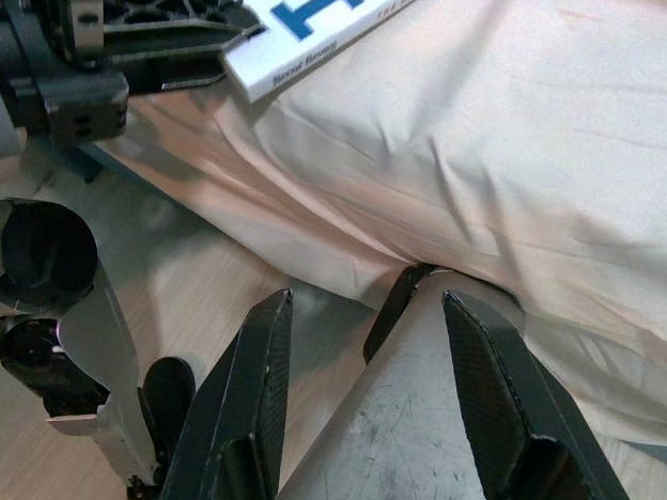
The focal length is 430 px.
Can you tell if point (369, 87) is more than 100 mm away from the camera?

yes

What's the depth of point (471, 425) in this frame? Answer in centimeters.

~9.1 cm

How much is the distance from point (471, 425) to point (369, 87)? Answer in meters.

~0.161 m

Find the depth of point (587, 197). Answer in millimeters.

~177 mm

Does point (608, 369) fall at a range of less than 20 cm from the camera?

no

